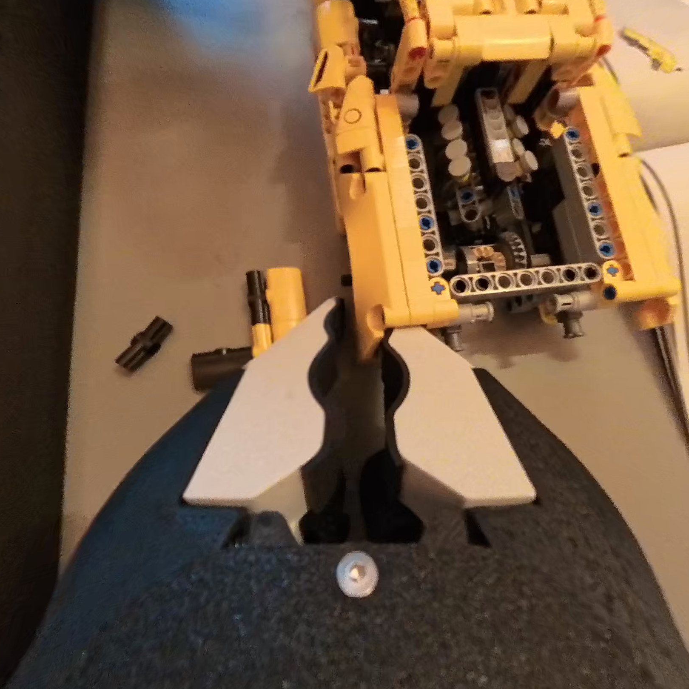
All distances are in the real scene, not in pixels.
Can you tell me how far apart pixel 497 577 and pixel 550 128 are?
154mm

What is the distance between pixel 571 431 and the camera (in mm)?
148

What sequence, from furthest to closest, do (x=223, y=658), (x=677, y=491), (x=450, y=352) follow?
(x=677, y=491), (x=450, y=352), (x=223, y=658)

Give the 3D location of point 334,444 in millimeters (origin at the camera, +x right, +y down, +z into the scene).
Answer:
(-3, 41, 143)

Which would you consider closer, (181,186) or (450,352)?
(450,352)

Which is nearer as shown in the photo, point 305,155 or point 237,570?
point 237,570

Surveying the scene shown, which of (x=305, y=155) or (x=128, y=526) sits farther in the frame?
(x=305, y=155)

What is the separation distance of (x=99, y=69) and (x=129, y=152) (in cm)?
5.0

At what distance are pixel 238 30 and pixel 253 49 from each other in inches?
0.56

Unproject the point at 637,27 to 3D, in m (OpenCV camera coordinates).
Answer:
(0.151, -0.163, 0.164)

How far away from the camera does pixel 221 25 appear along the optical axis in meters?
0.181

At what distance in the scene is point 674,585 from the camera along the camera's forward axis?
137mm

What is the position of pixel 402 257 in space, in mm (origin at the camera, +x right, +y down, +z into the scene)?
(20, -28, 110)

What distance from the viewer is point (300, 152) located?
169mm

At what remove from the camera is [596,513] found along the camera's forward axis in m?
0.059

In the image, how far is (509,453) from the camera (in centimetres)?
7.0

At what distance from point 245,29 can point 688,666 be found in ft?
0.878

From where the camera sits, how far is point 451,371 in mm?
93

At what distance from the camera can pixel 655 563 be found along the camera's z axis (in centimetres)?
13.8

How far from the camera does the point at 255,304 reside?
0.147 m

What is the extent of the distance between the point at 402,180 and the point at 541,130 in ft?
0.221

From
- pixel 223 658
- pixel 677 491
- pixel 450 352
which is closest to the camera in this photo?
pixel 223 658

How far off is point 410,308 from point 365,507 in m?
0.084
